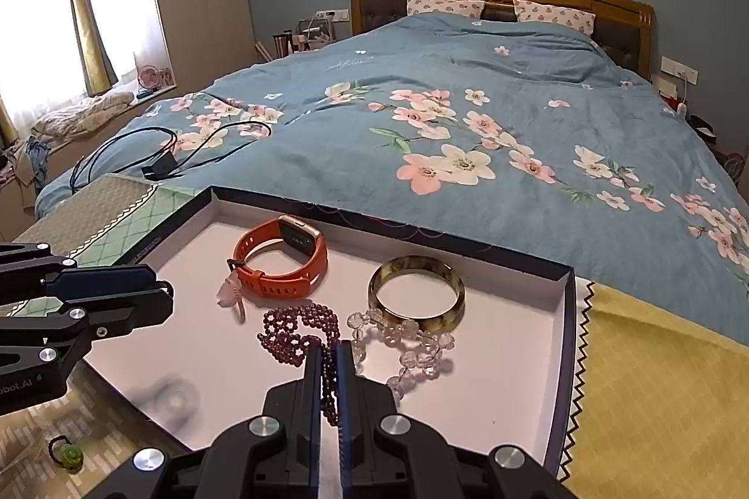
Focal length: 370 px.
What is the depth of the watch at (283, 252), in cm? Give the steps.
Real size ≈ 6.2 cm
Edge pixels: (255, 293), (306, 222)
Apparent size = √((306 - 255)² + (293 - 222)²) = 87 px
Distance = focal length · real size / apparent size = 370 · 6.2 / 87 = 26.4 cm
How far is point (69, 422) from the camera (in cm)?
18.0
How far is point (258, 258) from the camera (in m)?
0.279
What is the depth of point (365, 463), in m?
0.070
